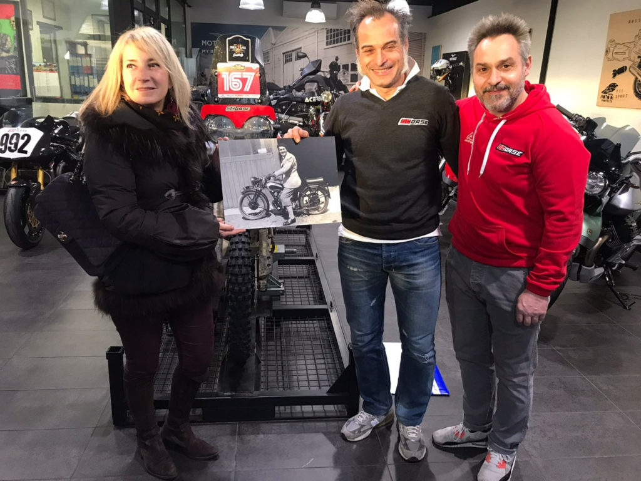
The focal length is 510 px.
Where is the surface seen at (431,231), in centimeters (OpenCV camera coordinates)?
(36, -3, 165)

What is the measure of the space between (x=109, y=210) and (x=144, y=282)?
0.77 feet

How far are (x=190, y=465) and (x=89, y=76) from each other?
6130 mm

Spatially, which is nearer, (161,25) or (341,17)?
(161,25)

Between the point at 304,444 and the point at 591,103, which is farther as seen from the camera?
the point at 591,103

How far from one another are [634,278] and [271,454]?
137 inches

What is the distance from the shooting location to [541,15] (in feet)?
21.7

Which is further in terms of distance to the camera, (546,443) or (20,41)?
(20,41)

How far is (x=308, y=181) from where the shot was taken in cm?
169

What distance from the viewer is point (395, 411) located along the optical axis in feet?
6.57

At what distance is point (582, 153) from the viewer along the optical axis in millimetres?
1363

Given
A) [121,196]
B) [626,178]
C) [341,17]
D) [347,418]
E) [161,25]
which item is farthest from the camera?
[341,17]

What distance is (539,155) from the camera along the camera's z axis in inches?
53.8

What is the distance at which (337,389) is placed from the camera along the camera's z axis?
2.10m

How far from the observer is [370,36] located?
1.51m

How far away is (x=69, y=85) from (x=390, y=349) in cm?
584

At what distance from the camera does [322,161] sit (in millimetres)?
1679

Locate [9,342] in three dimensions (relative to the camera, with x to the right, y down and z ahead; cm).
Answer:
(-163, 54, 269)

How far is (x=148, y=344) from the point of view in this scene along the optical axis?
62.4 inches

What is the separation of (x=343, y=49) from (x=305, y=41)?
91cm

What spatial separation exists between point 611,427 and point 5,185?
21.4 feet

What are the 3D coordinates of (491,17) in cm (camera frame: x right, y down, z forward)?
(47, -62, 142)

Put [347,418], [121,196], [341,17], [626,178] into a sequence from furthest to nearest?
[341,17]
[626,178]
[347,418]
[121,196]
